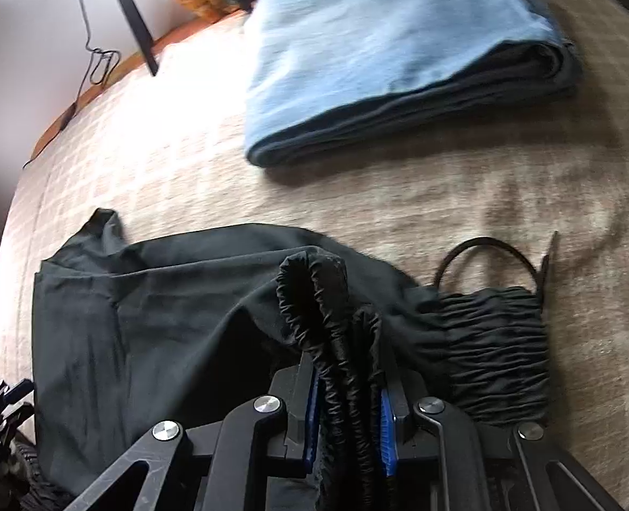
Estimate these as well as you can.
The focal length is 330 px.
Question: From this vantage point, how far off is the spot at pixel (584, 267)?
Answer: Maybe 0.161 m.

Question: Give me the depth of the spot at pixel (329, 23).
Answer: Looks like 0.231 m.

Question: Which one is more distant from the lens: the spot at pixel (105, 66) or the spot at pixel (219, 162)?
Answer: Farther: the spot at pixel (105, 66)

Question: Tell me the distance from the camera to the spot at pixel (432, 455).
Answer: About 0.061 m.

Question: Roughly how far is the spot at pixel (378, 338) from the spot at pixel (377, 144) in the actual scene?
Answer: I get 0.169 m.

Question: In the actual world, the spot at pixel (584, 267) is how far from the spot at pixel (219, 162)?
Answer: The distance is about 0.288 m.

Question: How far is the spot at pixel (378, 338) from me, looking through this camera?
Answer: That's 0.094 m.

